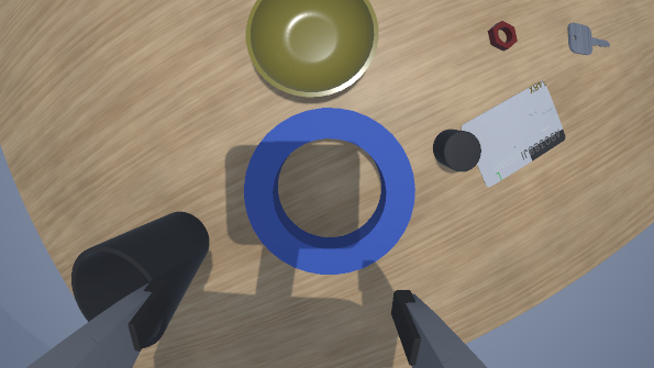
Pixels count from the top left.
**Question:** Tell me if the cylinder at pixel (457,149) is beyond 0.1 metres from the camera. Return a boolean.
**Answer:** true

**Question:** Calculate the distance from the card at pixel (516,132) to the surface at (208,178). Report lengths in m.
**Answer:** approximately 0.240 metres

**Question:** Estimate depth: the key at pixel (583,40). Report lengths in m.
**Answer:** approximately 0.228 metres

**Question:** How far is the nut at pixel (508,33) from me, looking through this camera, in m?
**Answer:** approximately 0.229 metres

